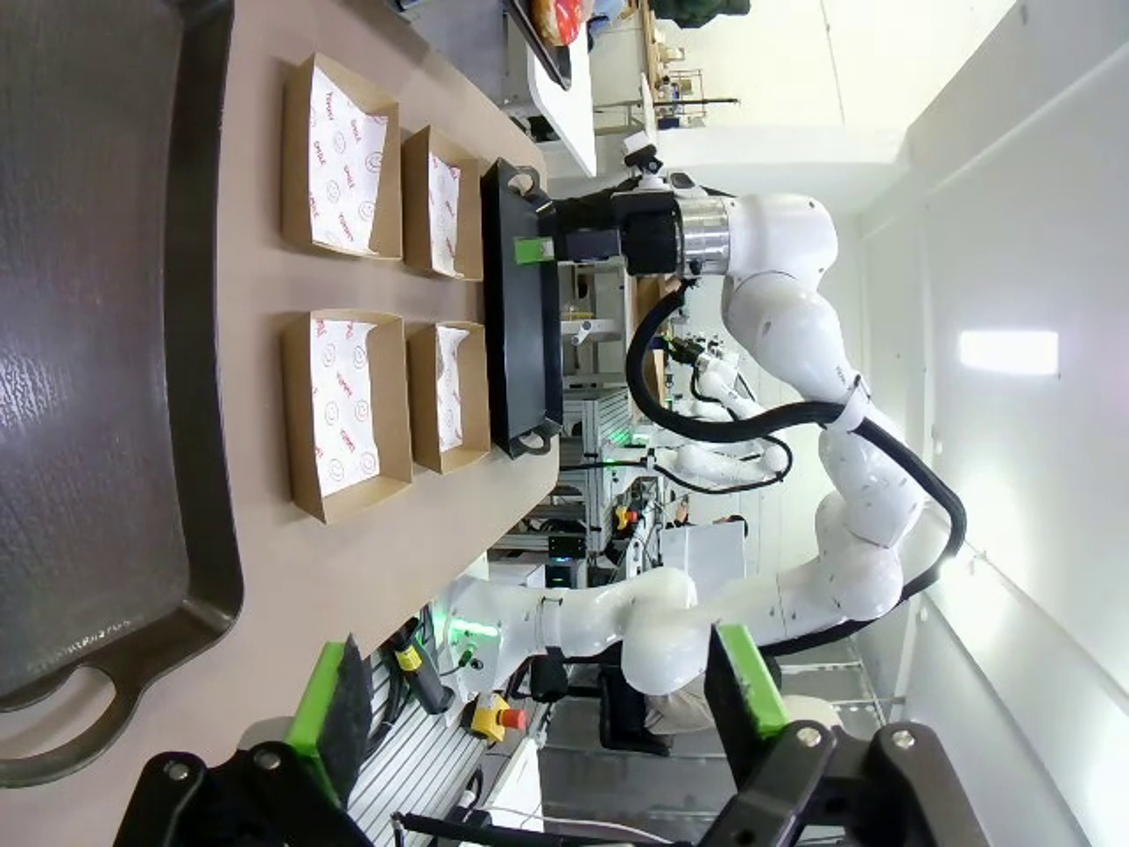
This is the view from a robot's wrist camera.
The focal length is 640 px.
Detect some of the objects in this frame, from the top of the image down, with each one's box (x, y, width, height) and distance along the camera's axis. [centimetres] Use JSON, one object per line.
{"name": "black rectangular tray", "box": [0, 0, 243, 787], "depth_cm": 26.9}
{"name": "brown cardboard food box", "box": [282, 53, 120, 206], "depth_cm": 45.9}
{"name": "brown cardboard food box", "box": [400, 127, 83, 154], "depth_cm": 73.3}
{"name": "black rectangular tray", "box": [482, 159, 81, 298], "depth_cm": 88.2}
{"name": "brown cardboard food box", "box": [282, 309, 131, 215], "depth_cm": 52.4}
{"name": "brown cardboard food box", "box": [407, 321, 83, 152], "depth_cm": 58.6}
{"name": "red emergency stop button", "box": [497, 709, 30, 22], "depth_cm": 109.9}

